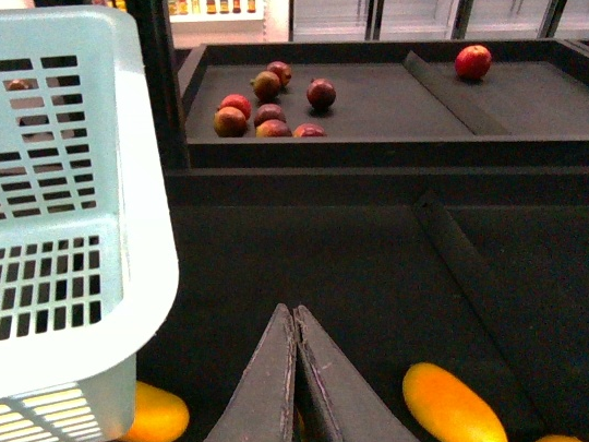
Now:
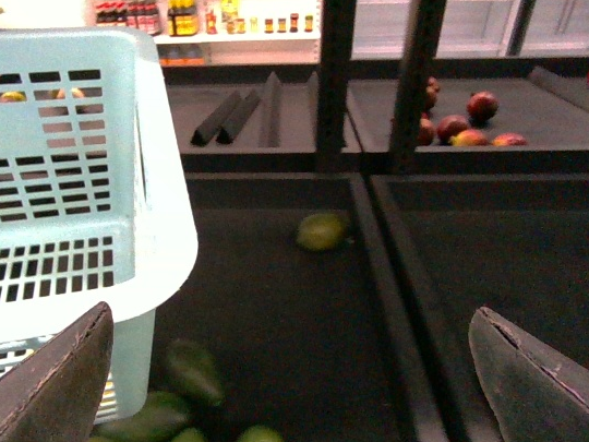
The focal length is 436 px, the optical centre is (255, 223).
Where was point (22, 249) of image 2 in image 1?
[2, 251]
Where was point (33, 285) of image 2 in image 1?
[13, 291]
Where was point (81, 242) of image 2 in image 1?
[65, 243]
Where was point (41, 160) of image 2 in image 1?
[18, 156]
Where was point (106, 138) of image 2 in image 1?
[87, 130]
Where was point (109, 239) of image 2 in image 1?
[96, 239]
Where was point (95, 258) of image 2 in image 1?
[80, 259]
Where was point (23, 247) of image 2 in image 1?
[3, 249]
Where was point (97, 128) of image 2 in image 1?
[77, 120]
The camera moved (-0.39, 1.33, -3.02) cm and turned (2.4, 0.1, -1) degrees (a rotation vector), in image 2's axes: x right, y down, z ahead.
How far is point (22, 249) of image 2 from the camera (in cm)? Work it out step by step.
Match in image 1: (2, 251)
Lens distortion: small
Corrected for the turn = (2, 251) rotated by (-2.4, -0.1, 1) degrees = (0, 265)
Disparity in x = 0 − 22 = -22 px
Pixels from centre = 0 − 255 = -255 px
Depth = (focal length × move right − pixels from centre × move ahead) ÷ disparity = (436 × (-0.39) − (-255) × (-3.02)) ÷ (-22) = (-170.04 − 770.1) ÷ (-22) = -940.14 ÷ (-22) = 42.7 cm
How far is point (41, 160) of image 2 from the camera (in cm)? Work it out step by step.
Match in image 1: (18, 156)
Lens distortion: small
Corrected for the turn = (18, 156) rotated by (-2.4, -0.1, 1) degrees = (19, 170)
Disparity in x = 19 − 41 = -22 px
Pixels from centre = 19 − 255 = -236 px
Depth = (focal length × move right − pixels from centre × move ahead) ÷ disparity = (436 × (-0.39) − (-236) × (-3.02)) ÷ (-22) = (-170.04 − 712.72) ÷ (-22) = -882.76 ÷ (-22) = 40.1 cm
